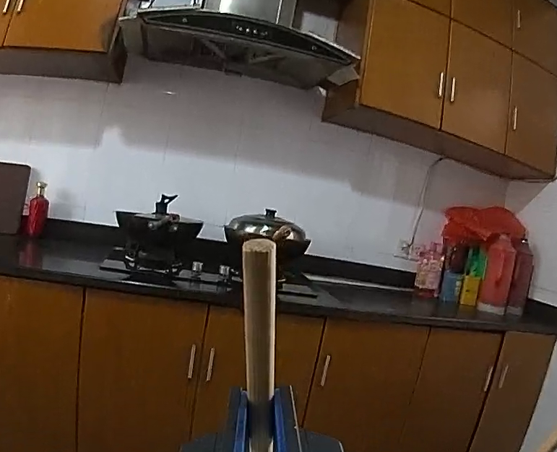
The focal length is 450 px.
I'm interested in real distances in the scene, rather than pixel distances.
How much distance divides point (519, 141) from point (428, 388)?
46.43 inches

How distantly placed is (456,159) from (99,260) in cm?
171.1

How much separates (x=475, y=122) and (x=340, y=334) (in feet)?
3.532

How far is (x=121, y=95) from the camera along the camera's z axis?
1735 mm

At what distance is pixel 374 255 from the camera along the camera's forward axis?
80.64 inches

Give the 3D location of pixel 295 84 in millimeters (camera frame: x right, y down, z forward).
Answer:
(75, -625, 1893)

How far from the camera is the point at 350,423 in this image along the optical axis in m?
1.452

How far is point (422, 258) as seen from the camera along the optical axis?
6.742 ft

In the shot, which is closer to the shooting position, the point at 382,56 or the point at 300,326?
the point at 300,326

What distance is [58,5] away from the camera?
1302 millimetres

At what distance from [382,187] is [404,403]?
0.990 meters

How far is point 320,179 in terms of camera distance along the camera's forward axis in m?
1.967

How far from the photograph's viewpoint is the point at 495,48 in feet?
5.760

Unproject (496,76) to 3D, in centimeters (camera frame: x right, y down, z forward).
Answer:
(97.4, -69.8, 176.4)

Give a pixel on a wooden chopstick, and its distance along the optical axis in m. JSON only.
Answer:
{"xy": [259, 325], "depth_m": 0.100}

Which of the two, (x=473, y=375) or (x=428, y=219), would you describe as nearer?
(x=473, y=375)

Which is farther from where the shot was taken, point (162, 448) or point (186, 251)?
point (186, 251)

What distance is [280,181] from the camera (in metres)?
1.922

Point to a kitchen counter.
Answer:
[46,253]
